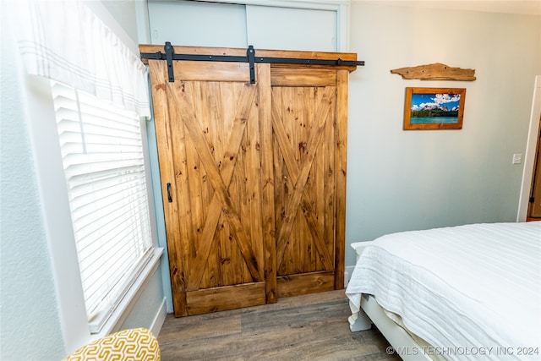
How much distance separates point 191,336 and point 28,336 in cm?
124

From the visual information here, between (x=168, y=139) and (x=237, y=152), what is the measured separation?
545 mm

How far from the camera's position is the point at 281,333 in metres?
1.68

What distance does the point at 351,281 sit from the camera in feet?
5.15

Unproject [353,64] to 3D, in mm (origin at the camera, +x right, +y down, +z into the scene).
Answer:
(716, -995, 1866)

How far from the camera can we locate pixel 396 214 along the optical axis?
235cm

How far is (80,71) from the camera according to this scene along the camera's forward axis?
2.89ft

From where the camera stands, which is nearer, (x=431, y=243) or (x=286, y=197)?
(x=431, y=243)

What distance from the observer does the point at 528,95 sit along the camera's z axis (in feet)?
8.00

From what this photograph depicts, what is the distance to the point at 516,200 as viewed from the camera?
2588 mm

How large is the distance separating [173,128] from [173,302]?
147 centimetres

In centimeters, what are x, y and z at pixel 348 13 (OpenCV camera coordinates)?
(69, -147, 192)

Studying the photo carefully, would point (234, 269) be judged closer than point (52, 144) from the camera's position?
No

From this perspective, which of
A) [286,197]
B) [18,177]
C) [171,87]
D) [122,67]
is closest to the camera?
[18,177]

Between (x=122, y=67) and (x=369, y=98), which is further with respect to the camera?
(x=369, y=98)

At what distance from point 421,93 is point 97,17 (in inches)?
104

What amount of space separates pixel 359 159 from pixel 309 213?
29.8 inches

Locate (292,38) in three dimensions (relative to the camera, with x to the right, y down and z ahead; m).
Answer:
(0.19, -1.27, 1.94)

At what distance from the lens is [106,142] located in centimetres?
117

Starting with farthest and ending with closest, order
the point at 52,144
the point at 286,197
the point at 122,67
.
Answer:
the point at 286,197 > the point at 122,67 > the point at 52,144

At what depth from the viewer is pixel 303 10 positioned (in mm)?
1910

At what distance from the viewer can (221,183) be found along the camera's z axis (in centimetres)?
182

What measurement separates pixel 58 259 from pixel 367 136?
92.2 inches
